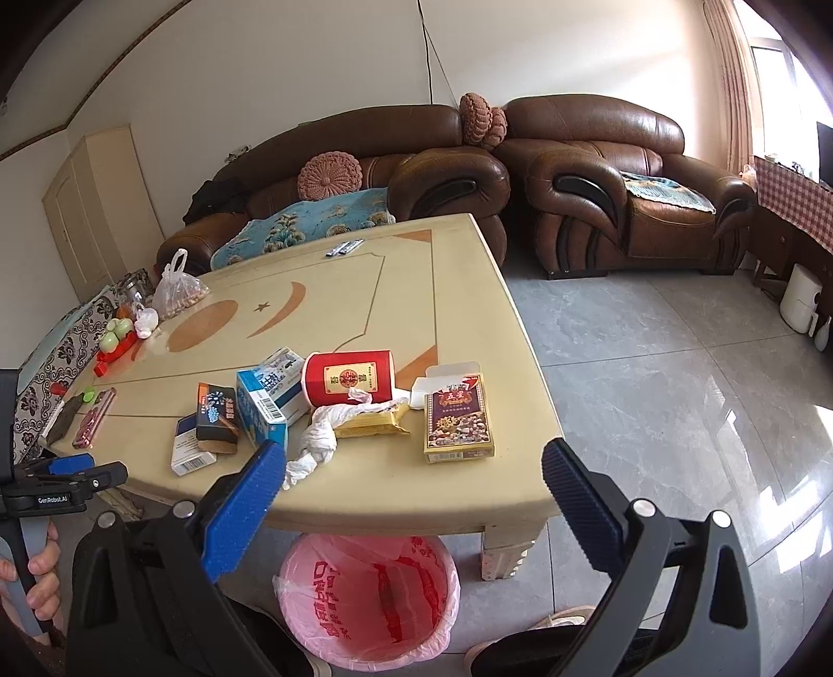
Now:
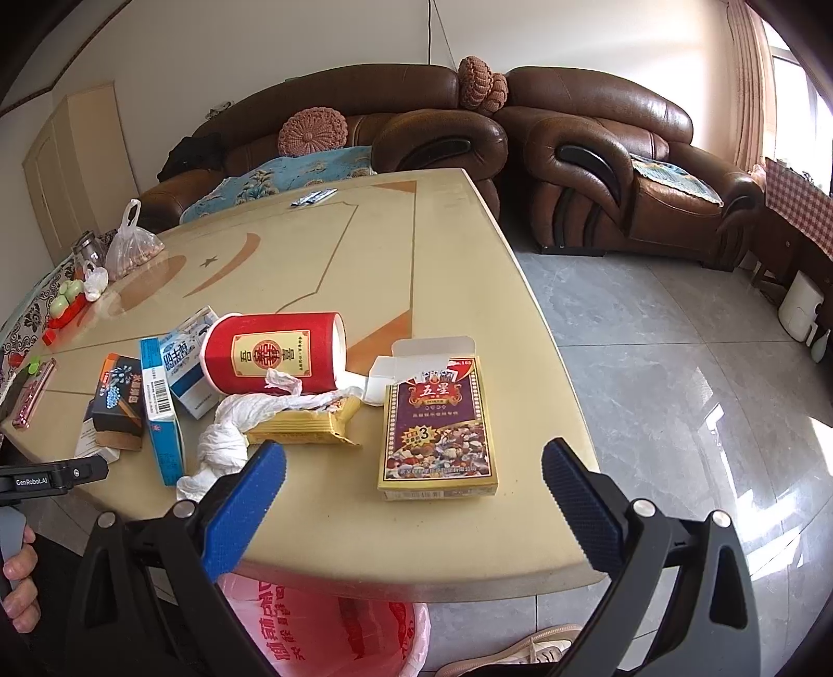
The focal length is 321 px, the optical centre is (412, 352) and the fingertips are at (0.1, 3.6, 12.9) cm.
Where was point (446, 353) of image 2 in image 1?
[461, 373]
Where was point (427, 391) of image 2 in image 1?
[450, 396]
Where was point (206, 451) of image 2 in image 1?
[310, 441]
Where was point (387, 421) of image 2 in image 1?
[427, 415]
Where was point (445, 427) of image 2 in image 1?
[462, 416]
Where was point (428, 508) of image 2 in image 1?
[453, 466]
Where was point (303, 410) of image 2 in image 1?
[373, 412]
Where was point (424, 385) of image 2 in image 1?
[448, 393]
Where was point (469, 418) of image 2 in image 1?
[477, 410]
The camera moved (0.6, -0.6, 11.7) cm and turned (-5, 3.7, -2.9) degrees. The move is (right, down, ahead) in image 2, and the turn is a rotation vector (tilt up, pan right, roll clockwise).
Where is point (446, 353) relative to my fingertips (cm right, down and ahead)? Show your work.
Match in image 1: (461, 373)
Lens distortion: small
With the camera's turn undone = (461, 373) rotated by (5, -3.7, 2.9) degrees = (439, 347)
Shift in x = 439 - 446 = -7 px, too small to triangulate
Depth ≈ 20.9 cm
Right of the camera = (x - centre x) * depth / focal length = (446 - 412) * 20.9 / 321 = 2.2 cm
Down from the camera = (y - centre y) * depth / focal length = (353 - 352) * 20.9 / 321 = 0.1 cm
From the fingertips = (right, down, depth) - fingertips = (2.2, 0.1, 20.9) - (0.1, 3.6, 12.9) = (2.1, -3.5, 8.0) cm
Is that point where the fingertips would close? no
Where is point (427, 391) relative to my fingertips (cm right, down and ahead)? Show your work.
Match in image 1: (450, 396)
Lens distortion: small
With the camera's turn undone = (450, 396) rotated by (5, -3.7, 2.9) degrees = (427, 369)
Shift in y = 369 - 391 = -22 px
Pixels from centre = 369 - 352 = 17 px
Depth = (focal length * move down - pixels from centre * move ahead) / shift = (321 * (-0.6) - 17 * 11.7) / (-22) = (-192.6 - 198.9) / (-22) = -391.5 / (-22) = 17.8 cm
Right of the camera = (x - centre x) * depth / focal length = (427 - 412) * 17.8 / 321 = 0.8 cm
Down from the camera = (y - centre y) * depth / focal length = (391 - 352) * 17.8 / 321 = 2.2 cm
From the fingertips = (right, down, depth) - fingertips = (0.8, 2.2, 17.8) - (0.1, 3.6, 12.9) = (0.7, -1.4, 4.9) cm
Is that point where the fingertips would close? no
